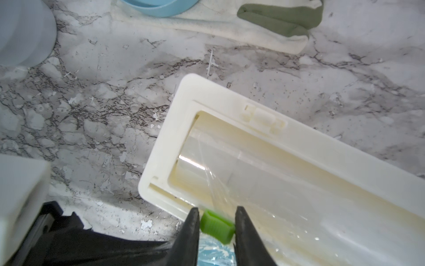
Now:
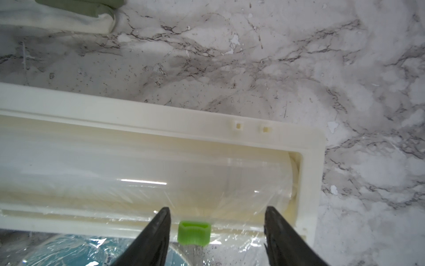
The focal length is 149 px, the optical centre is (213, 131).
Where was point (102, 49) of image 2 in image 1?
[281, 68]
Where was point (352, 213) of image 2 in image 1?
out of view
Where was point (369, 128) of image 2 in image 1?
out of view
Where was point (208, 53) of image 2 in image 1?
[398, 91]
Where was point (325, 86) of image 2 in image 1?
out of view
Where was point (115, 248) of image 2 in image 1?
out of view
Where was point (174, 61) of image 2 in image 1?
[355, 94]
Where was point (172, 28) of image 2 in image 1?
[361, 58]
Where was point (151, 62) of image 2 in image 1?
[329, 89]
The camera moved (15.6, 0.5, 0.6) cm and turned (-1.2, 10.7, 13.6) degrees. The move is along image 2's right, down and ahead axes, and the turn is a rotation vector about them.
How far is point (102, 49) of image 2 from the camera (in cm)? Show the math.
Same point in image 1: (281, 68)
Lens distortion: small, but non-square pixels can throw off triangulation
Depth ≈ 17.3 cm
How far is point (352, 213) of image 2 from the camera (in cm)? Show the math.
Same point in image 1: out of view, so can't triangulate
Depth ≈ 20.2 cm
